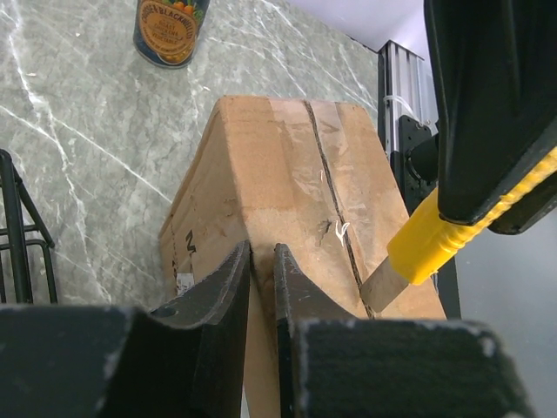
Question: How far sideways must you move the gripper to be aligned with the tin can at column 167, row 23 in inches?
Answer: left 4.6 inches

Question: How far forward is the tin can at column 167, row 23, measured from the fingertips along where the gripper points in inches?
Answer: 11.9 inches

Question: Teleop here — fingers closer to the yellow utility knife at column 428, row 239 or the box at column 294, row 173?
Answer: the box

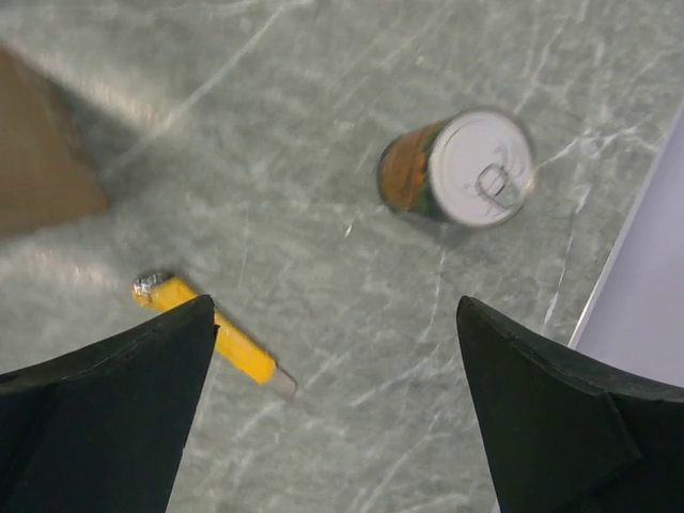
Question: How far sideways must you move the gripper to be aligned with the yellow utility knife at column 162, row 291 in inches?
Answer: left 5.3 inches

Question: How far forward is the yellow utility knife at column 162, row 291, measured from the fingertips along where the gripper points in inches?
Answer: 3.8 inches

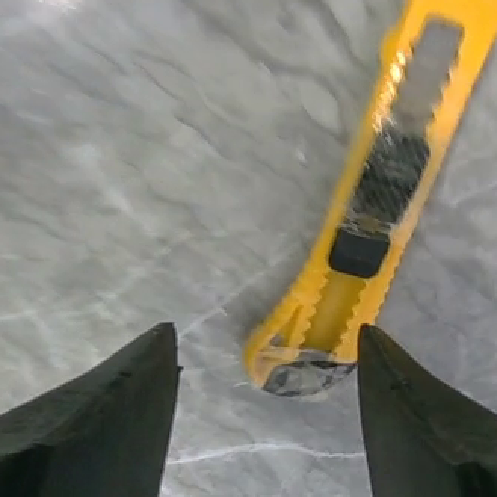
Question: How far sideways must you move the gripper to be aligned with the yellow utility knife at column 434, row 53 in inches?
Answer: right 1.5 inches

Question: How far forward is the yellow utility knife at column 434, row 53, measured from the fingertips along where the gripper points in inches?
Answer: 1.7 inches

